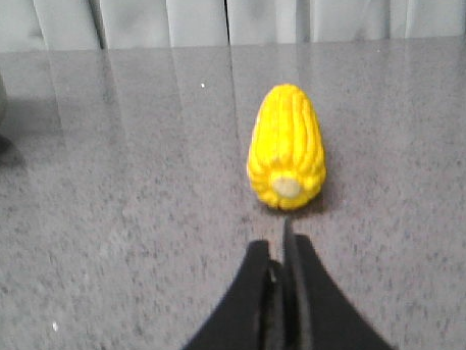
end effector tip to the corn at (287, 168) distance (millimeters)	191
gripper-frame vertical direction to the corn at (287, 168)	down
